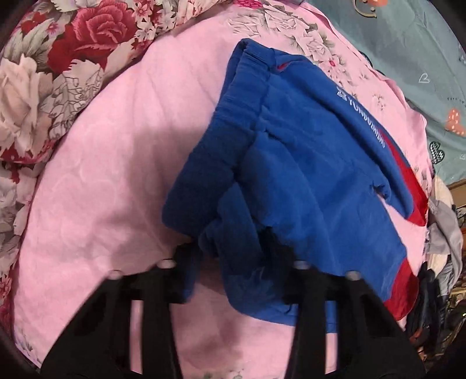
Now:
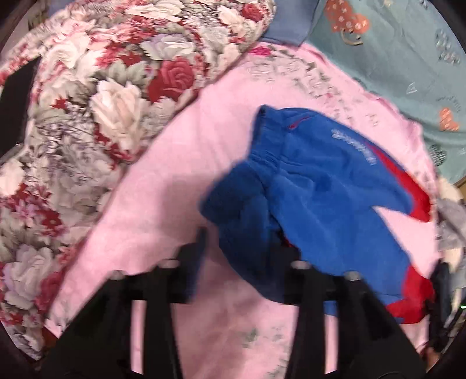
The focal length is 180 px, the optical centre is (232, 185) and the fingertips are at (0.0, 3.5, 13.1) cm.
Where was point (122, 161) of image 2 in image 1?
[25, 166]
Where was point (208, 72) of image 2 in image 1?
[161, 17]
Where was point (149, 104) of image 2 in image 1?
[52, 77]
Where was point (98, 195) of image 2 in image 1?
[12, 215]
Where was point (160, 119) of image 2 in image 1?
[76, 93]
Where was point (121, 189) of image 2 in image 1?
[37, 200]
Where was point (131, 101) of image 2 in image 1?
[24, 82]
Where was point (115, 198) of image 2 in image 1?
[33, 214]
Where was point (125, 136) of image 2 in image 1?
[20, 134]
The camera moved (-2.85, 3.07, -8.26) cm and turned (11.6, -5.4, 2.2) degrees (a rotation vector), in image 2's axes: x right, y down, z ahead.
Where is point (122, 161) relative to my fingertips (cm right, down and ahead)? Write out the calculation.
In image 1: (25, 166)
Lens distortion: too large to triangulate
Estimated depth ≈ 15.7 cm
Right of the camera ≈ -11.3 cm
Down from the camera ≈ -2.5 cm
Offset = (right, down, depth) - fingertips = (-11.3, -2.5, 15.7) - (0.0, 3.5, 13.1) = (-11.3, -6.0, 2.6) cm
Is that point where the fingertips would close? no
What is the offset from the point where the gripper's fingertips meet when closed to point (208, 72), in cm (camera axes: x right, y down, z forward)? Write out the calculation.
In image 1: (161, 17)
Lens distortion: too large to triangulate
Estimated depth ≈ 22.6 cm
Right of the camera ≈ -3.5 cm
Down from the camera ≈ -16.8 cm
Offset = (right, down, depth) - fingertips = (-3.5, -16.8, 22.6) - (0.0, 3.5, 13.1) = (-3.5, -20.3, 9.5) cm
Is that point where the fingertips would close? no
